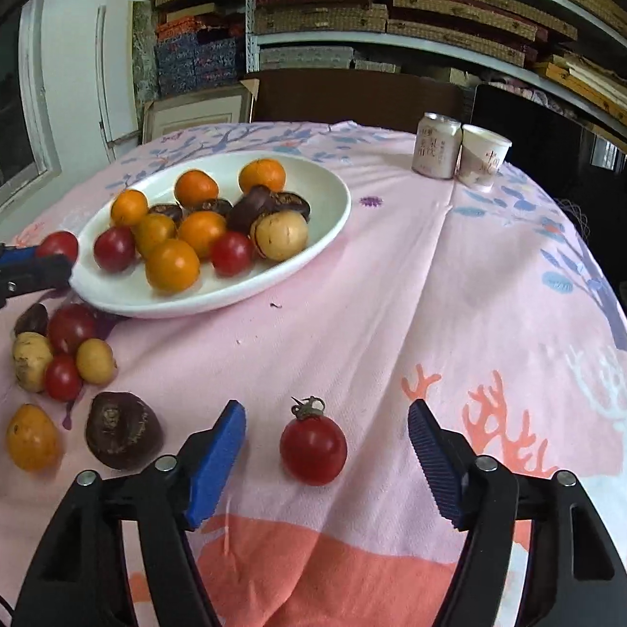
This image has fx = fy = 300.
1. Judging by the image, how wide do you think the small stemmed red tomato is (inches)? Leave out the unit.
1.1
2. Kindly provide the distance between the dark fruit @ (122, 430) and the small stemmed red tomato @ (312, 448). [inches] Leave out the unit.
3.7
